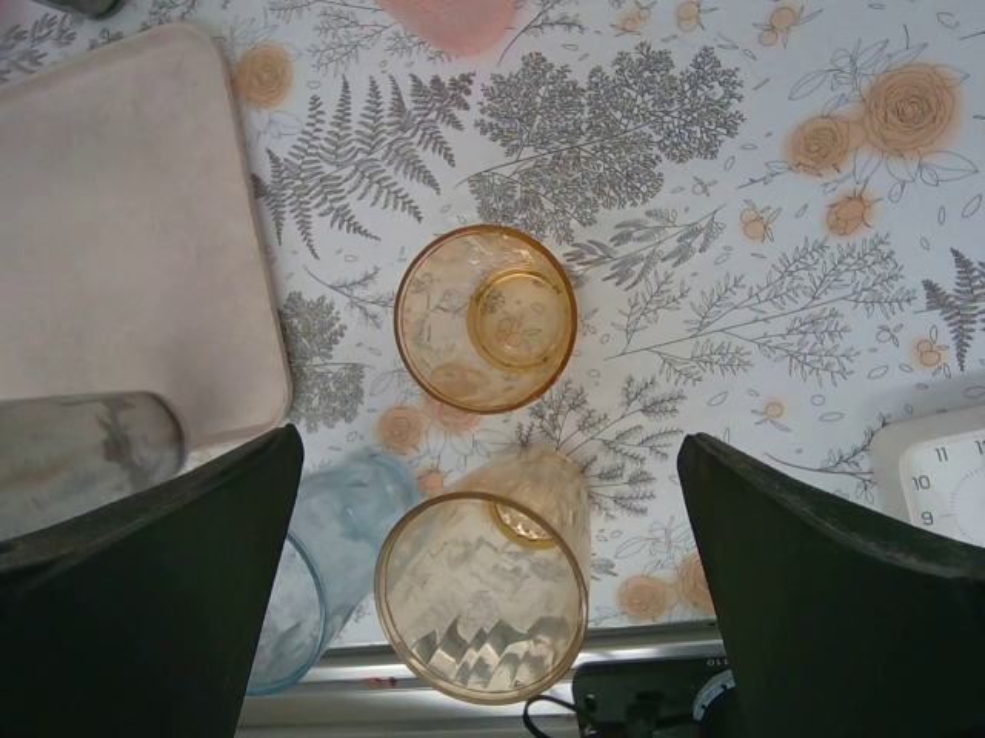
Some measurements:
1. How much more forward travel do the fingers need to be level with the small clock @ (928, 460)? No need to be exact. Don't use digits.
seven centimetres
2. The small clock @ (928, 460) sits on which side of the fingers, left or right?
right
